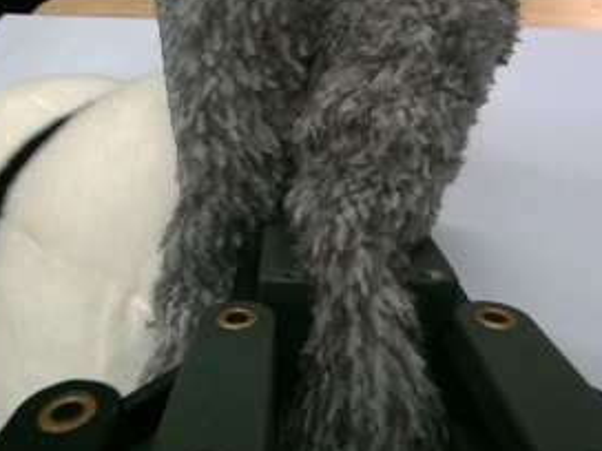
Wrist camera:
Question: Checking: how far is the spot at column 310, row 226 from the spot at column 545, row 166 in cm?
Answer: 19.4 cm.

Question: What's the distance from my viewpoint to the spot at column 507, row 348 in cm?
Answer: 6.8 cm.

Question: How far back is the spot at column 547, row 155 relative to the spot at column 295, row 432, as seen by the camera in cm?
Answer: 16.2 cm.

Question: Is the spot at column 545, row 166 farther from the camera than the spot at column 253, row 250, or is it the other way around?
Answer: The spot at column 545, row 166.

